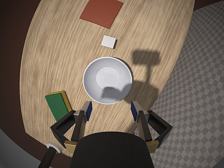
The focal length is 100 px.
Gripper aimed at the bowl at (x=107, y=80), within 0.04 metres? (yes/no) yes
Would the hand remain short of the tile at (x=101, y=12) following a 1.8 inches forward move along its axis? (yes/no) yes
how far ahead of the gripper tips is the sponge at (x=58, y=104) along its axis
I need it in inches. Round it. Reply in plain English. Counting only the direction the gripper points, the sponge at (x=58, y=104) is ahead of the jaw tips by 4 inches.
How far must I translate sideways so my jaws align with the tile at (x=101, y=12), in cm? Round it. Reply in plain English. The sideways correction needed to align the end effector with the tile at (x=101, y=12) is 3 centimetres left.
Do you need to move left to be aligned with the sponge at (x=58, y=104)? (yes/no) yes
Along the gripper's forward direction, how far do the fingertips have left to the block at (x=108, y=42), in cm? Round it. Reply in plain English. Ignoring sideways offset, the block at (x=108, y=42) is ahead of the fingertips along the tool axis by 10 centimetres.
